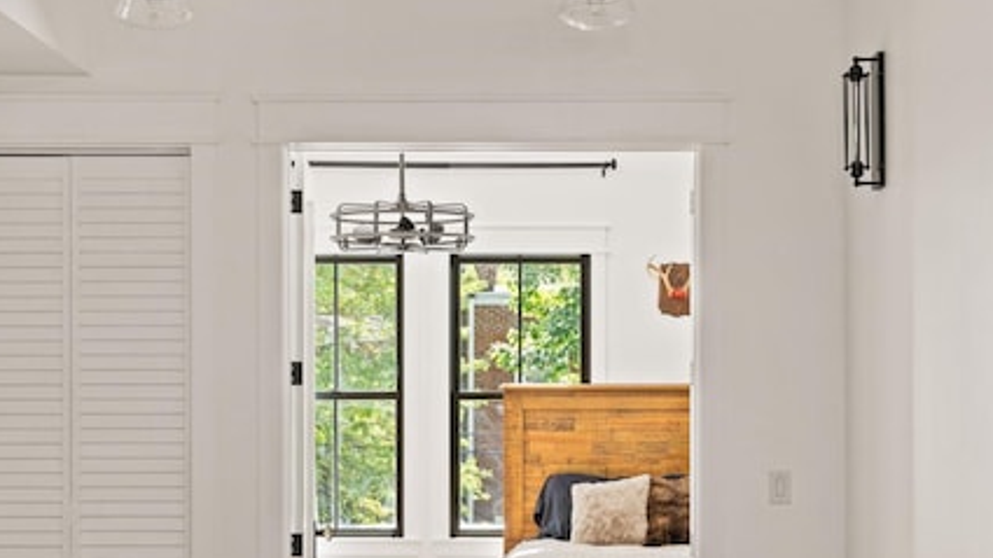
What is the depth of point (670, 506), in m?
8.305
